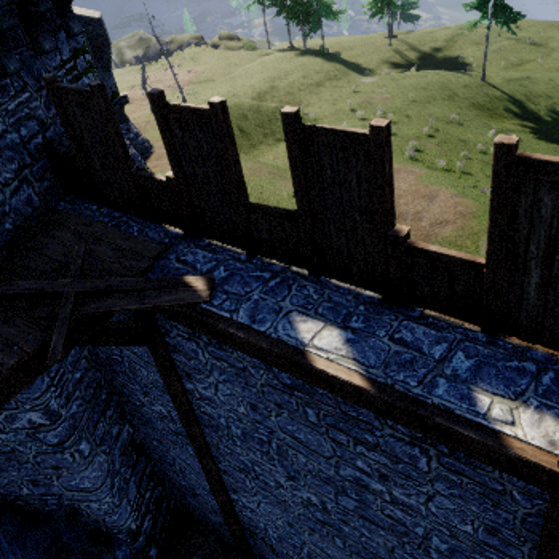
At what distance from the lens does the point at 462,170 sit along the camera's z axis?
2811cm

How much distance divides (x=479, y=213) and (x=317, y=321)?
1904 centimetres

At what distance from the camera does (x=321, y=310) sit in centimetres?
554

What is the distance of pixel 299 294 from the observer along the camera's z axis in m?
5.78

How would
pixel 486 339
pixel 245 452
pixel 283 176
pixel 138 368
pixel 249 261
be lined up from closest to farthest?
pixel 486 339, pixel 249 261, pixel 245 452, pixel 138 368, pixel 283 176

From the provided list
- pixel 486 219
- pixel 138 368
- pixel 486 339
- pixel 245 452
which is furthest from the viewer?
pixel 486 219

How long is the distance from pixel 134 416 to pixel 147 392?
159 centimetres

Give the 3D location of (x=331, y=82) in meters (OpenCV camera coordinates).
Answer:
(4.53, -17.24, 42.32)

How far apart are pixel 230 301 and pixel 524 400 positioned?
10.4 ft

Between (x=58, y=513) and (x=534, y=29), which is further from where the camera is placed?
(x=534, y=29)

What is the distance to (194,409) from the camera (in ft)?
26.8

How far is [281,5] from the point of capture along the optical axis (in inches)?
2158

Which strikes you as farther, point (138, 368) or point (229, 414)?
point (138, 368)

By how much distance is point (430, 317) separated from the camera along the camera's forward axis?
518 centimetres

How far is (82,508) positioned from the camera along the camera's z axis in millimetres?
9987

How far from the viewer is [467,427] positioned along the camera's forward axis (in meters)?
4.27

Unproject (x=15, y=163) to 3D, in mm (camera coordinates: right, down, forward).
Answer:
(-3697, -1681, 7416)

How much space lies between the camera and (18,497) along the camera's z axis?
32.5 feet

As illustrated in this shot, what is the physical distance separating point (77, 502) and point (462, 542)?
6.89 metres

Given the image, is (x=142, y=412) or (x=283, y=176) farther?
(x=283, y=176)

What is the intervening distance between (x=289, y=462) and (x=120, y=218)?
13.7 feet

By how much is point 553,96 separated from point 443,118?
37.0 feet

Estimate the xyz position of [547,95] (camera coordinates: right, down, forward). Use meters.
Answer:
(21.66, -14.93, 37.96)
